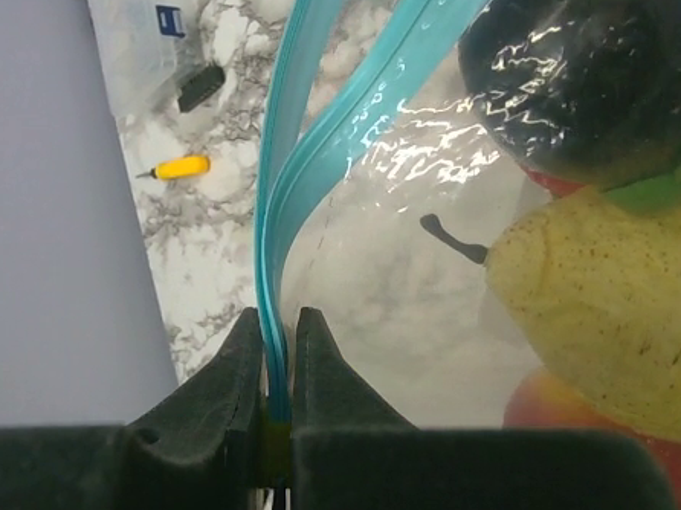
Guess how far the spot at (310, 399) is from the lens.
Options: 5.7 centimetres | 9.0 centimetres
Answer: 9.0 centimetres
Determine whether the spot at (272, 371) or the spot at (177, 271) is closer to the camera.
Options: the spot at (272, 371) | the spot at (177, 271)
Answer: the spot at (272, 371)
What's the range from the camera to the spot at (67, 11)?
Options: 77.4 centimetres | 137.6 centimetres
Answer: 77.4 centimetres
What's the z-distance of the spot at (144, 130) from the camera?
Options: 163.0 centimetres | 103.5 centimetres | 65.7 centimetres
Answer: 65.7 centimetres
Tell me the distance between the camera and the spot at (130, 9).
Options: 56.2 centimetres | 84.7 centimetres
Answer: 56.2 centimetres
So how far away from us is the spot at (98, 209) in this picture?
Options: 128.0 centimetres | 41.7 centimetres | 73.1 centimetres | 224.2 centimetres
Answer: 73.1 centimetres
